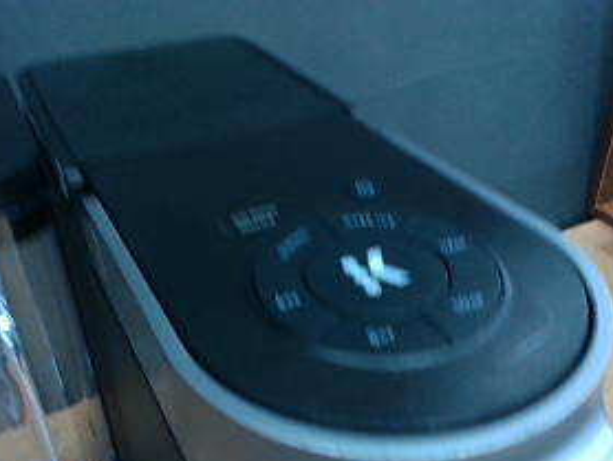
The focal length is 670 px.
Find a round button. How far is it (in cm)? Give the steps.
Location: (378, 281)
Edge pixels: (305, 280), (446, 280)
Apparent size = 446 - 305 = 141 px
True size ~ 3.7 cm
Depth = focal length * true size / apparent size = 670 * 3.7 / 141 = 17.6 cm
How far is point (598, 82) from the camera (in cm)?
74.4
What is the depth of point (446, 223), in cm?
20.1
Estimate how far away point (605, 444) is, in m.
0.15
